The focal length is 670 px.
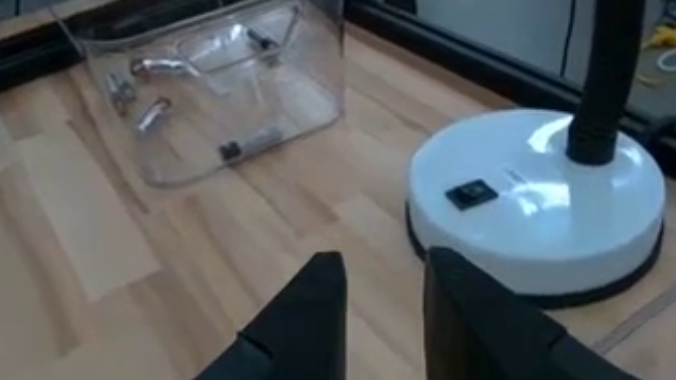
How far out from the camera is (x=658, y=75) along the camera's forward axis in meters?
2.028

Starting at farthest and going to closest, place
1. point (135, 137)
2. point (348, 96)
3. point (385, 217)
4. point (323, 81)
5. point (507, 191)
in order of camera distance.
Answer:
point (348, 96) > point (323, 81) > point (135, 137) > point (385, 217) > point (507, 191)

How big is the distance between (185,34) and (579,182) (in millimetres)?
222

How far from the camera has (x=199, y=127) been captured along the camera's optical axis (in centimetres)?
41.1

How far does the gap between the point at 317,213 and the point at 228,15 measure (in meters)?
0.123

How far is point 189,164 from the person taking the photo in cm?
42.3

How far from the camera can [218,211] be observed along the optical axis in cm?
39.4

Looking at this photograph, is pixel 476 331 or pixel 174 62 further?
pixel 174 62

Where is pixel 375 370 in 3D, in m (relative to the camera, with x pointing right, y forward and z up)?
(0.015, 0.294, -0.078)

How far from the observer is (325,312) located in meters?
0.082

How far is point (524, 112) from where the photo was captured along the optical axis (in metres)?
0.384

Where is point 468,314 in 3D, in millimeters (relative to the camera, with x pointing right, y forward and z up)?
(15, 81, -15)

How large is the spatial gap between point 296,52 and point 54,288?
0.645 feet

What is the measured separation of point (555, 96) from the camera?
0.421 meters

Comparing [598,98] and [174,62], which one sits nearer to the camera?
[598,98]

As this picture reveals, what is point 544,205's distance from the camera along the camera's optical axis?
32.1cm

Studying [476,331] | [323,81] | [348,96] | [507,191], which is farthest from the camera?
[348,96]

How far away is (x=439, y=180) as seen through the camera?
0.344 m

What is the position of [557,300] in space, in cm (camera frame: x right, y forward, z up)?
(9.7, 30.7, -4.9)

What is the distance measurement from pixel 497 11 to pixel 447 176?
236.5cm

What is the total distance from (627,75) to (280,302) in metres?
0.280

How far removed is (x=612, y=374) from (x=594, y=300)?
25.8cm

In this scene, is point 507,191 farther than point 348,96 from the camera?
No
